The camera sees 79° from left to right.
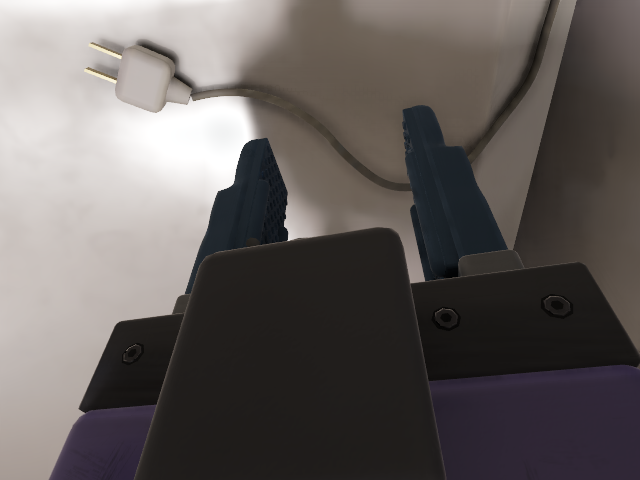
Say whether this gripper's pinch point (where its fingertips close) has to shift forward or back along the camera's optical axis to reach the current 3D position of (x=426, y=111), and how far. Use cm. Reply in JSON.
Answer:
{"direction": "back", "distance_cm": 2.0}

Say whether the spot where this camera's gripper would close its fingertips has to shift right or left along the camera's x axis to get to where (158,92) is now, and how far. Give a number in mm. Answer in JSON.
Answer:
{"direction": "left", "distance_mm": 91}

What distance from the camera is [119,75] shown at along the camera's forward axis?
196 millimetres

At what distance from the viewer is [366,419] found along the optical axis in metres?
0.038

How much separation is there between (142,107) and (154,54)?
0.089 ft

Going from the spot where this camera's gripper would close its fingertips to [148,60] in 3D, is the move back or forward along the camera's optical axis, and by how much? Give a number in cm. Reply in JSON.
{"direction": "forward", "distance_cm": 3.9}

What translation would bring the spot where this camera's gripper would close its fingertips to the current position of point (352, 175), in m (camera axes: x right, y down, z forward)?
(0.013, -0.007, 0.091)

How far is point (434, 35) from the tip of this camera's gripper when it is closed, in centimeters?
9.5

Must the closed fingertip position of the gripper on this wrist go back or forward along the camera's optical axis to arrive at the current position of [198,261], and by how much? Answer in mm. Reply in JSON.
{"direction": "back", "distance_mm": 47}

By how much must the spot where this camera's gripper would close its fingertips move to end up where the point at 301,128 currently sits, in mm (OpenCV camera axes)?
(-19, -34, 83)

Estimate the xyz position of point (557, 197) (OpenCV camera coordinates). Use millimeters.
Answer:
(174, -31, 286)

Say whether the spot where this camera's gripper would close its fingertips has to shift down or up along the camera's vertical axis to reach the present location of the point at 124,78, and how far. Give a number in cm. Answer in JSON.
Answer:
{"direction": "up", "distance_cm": 4.7}

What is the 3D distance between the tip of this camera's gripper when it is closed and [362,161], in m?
0.087

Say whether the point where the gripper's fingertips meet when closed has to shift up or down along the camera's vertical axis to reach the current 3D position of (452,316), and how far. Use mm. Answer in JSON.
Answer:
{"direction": "down", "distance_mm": 47}

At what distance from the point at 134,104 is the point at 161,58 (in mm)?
27

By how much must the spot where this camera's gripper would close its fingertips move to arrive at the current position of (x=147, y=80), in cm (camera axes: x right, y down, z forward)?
(-9.5, -4.7, 4.3)

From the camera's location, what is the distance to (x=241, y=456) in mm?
38

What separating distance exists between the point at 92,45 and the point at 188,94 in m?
0.048

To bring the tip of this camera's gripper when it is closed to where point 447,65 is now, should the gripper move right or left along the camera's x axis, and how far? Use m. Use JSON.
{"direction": "right", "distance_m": 0.057}

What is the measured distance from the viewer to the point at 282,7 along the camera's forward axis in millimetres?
207
